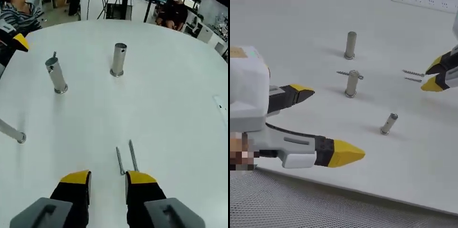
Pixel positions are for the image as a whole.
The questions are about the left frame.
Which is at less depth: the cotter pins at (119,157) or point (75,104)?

The cotter pins at (119,157), I think.

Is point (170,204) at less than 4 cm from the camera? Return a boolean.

false

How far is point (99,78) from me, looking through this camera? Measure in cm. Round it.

Around 21 cm.

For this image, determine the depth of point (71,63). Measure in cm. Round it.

Its depth is about 23 cm.

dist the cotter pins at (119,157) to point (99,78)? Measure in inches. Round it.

Somewhere around 6 in.

